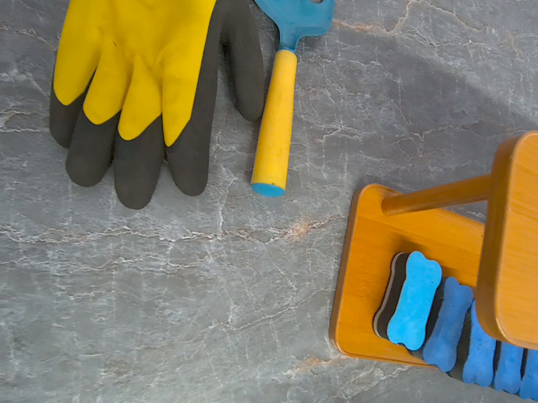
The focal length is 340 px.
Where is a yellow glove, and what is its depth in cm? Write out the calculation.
Position in the image: (146, 61)
Edge pixels: (53, 75), (266, 75)
Apparent span = 266 − 53 = 213 px
Real span ≈ 12.8 cm
Distance = focal length × real span ÷ apparent span = 340 × 12.8 ÷ 213 = 20.4 cm
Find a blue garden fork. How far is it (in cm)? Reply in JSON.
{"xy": [282, 45], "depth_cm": 25.7}
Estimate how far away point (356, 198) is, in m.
0.28
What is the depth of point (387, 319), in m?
0.27
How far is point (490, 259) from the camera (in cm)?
15.4
